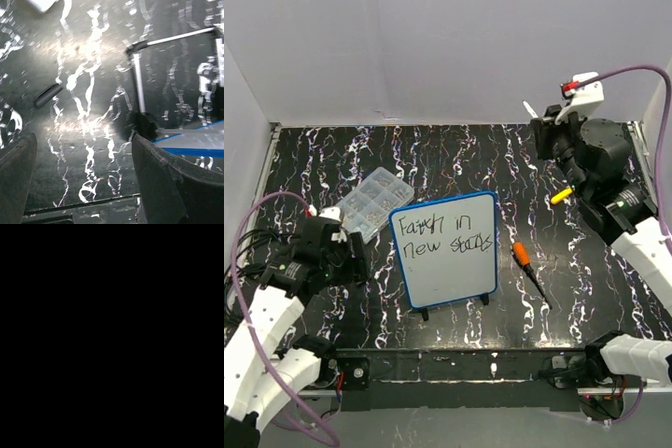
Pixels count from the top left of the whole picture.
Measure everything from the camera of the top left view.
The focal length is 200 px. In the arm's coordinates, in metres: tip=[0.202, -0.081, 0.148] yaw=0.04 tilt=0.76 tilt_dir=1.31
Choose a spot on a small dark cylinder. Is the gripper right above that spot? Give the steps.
Small dark cylinder: pixel (48, 95)
Going straight down, the gripper lands at: (58, 112)
Gap right in the image ≈ -0.014 m
Gap up in the image ≈ 0.024 m
Image right, in the arm's axes = (cos(yaw), sin(yaw)) = (cos(0.04), sin(0.04)) = (0.999, 0.040)
Image up, in the arm's axes = (-sin(yaw), cos(yaw)) = (-0.040, 0.999)
Move = gap right * image right + gap up * image up = -0.014 * (0.999, 0.040) + 0.024 * (-0.040, 0.999) = (-0.015, 0.023) m
New position = tip + move = (0.202, -0.081) + (-0.015, 0.023) = (0.187, -0.058) m
Length of the move = sqrt((-0.015)^2 + 0.023^2) = 0.027 m
Lined up (within 0.02 m)? 0.027 >= 0.02, so no
